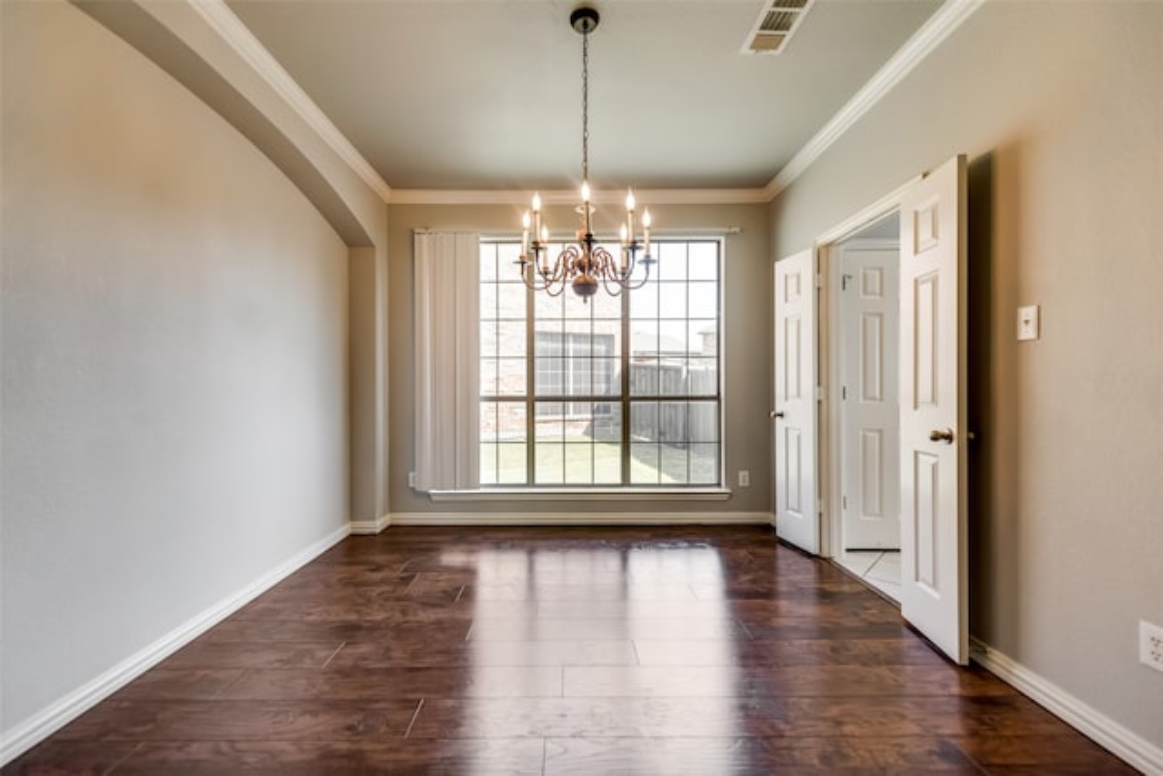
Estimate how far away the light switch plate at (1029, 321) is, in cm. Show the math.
Edges: (1028, 305), (1028, 341)
Real size ≈ 12.6 cm
Size in the image = 341 - 305 = 36 px
Focal length ≈ 520 px
Distance = focal length · real size / size in the image = 520 · 12.6 / 36 = 182.0 cm
